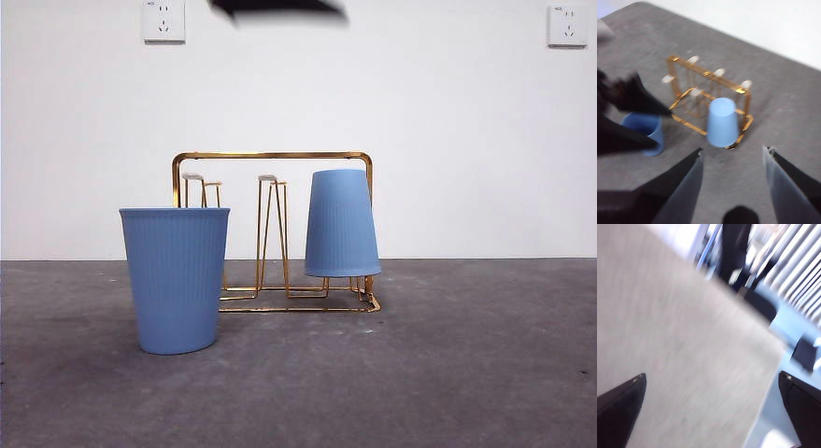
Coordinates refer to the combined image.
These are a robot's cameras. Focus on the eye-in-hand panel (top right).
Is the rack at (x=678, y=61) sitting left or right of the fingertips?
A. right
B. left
B

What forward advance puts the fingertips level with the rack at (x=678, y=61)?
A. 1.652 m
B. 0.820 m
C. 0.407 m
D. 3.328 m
C

